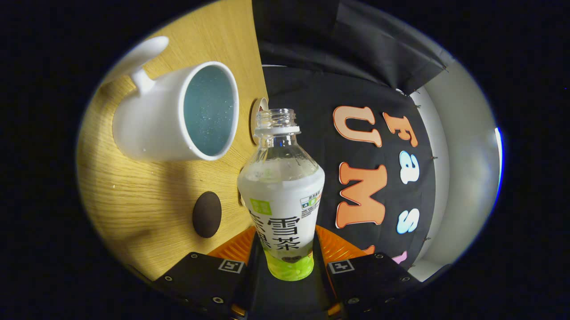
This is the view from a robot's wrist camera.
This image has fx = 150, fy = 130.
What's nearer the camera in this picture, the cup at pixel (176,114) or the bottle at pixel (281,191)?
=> the cup
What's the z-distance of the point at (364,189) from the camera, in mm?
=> 636 millimeters
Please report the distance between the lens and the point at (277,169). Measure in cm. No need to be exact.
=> 8 centimeters
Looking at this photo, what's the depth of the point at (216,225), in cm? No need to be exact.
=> 22 centimeters
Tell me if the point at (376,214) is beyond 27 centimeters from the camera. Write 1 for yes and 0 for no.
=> 1
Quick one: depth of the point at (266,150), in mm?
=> 85 millimeters
